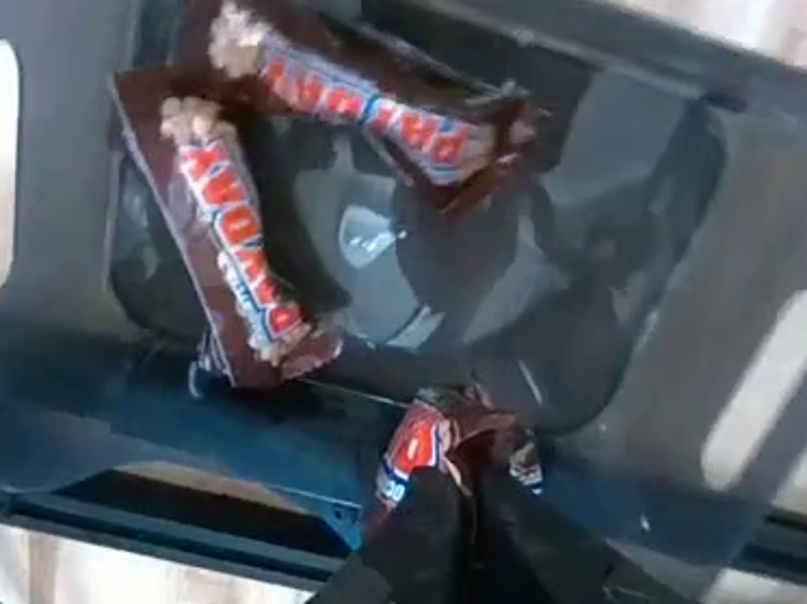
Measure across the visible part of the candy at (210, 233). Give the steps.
Actual span ~ 9.1 cm
Edge pixels: (130, 72), (283, 379)
Span in pixels = sqrt((283 - 130)**2 + (379 - 72)**2) = 343 px
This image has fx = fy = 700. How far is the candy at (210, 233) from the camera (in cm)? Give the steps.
Distance from the camera = focal length * actual span / span in pixels = 700 * 9.1 / 343 = 18.6 cm
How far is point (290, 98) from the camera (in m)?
0.17
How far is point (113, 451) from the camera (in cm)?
19.4
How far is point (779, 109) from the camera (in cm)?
20.4
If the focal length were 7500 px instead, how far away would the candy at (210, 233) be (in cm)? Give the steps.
Distance from the camera = focal length * actual span / span in pixels = 7500 * 9.1 / 343 = 199.0 cm
